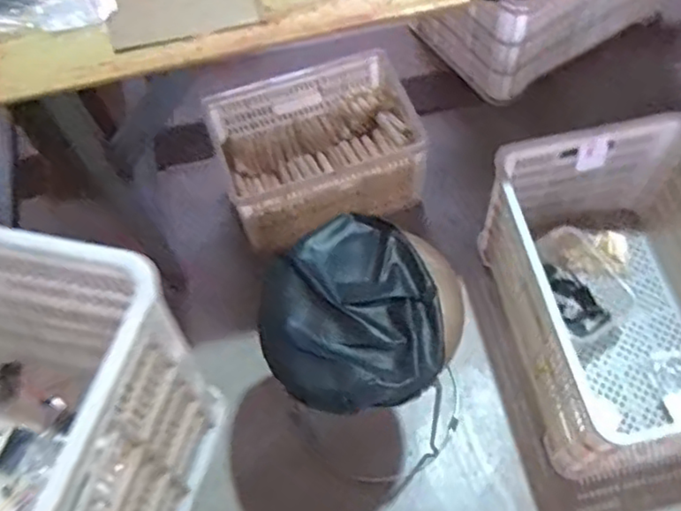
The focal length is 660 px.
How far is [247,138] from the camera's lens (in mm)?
1607

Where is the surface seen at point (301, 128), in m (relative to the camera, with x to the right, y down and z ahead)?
(-0.092, -0.305, 1.615)

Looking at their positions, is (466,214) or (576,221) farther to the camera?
(466,214)

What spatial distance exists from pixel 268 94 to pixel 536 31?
66.9 centimetres

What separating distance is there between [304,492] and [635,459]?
67.6cm

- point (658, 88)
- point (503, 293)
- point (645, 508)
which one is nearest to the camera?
point (645, 508)

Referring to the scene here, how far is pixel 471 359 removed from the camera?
1520mm

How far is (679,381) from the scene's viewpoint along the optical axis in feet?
4.522

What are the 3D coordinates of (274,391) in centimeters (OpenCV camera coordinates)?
(-13.8, 28.6, 136.5)

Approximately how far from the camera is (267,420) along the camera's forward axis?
1339mm

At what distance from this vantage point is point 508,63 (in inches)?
65.55

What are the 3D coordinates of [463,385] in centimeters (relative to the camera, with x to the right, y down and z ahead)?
(27.0, 28.6, 141.8)

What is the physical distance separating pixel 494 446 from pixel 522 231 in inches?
18.28

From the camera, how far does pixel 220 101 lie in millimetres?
1583

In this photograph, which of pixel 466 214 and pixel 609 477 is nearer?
pixel 609 477

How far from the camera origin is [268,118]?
1647mm

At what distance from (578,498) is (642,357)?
344mm

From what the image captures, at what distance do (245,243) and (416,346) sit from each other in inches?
30.47

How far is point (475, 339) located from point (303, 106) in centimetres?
70.8

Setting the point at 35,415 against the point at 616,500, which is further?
the point at 616,500

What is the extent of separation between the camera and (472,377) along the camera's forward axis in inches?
57.08

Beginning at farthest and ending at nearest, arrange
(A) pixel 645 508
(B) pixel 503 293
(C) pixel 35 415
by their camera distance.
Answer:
(B) pixel 503 293
(A) pixel 645 508
(C) pixel 35 415

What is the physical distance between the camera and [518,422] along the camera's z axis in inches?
54.35
